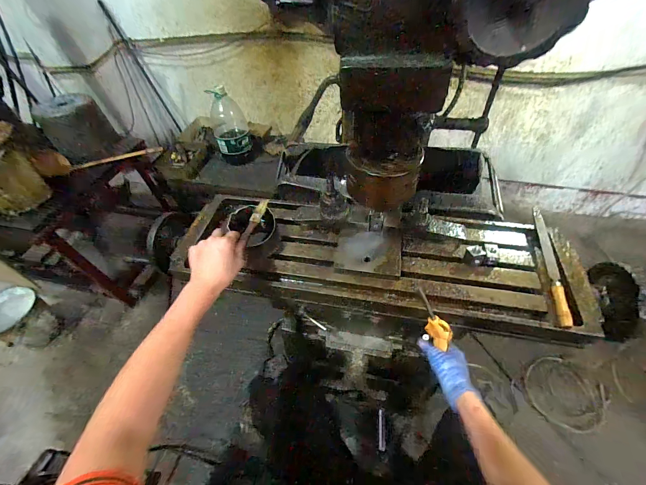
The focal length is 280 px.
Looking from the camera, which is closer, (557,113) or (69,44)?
(557,113)

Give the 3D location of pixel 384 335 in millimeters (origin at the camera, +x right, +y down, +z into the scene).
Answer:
(138, 207, 633)

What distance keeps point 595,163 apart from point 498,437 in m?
1.800

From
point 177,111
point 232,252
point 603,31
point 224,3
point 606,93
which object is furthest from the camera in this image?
point 177,111

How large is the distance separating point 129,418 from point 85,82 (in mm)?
2012

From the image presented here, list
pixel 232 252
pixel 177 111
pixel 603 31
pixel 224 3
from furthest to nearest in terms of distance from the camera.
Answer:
1. pixel 177 111
2. pixel 224 3
3. pixel 603 31
4. pixel 232 252

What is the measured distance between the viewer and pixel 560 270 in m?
0.544

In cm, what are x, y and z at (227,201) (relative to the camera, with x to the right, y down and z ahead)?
(-25.6, -11.0, 75.8)

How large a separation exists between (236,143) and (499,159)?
1.472 m

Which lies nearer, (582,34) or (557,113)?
(582,34)

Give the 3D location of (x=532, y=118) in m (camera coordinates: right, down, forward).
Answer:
(1.056, -0.625, 1.426)

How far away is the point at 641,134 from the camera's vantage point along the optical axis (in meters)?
1.342

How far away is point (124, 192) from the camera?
139.7 centimetres

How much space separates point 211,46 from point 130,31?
44.0cm

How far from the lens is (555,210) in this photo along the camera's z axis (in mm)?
1760

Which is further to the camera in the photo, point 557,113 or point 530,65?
point 557,113

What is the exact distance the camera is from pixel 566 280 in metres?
0.530

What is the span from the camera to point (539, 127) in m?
1.454

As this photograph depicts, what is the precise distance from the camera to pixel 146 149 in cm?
140.2

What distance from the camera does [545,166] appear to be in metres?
1.620

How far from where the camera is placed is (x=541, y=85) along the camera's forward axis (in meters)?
1.308

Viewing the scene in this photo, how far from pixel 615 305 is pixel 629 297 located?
0.102 feet

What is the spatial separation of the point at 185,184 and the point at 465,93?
1.528 meters
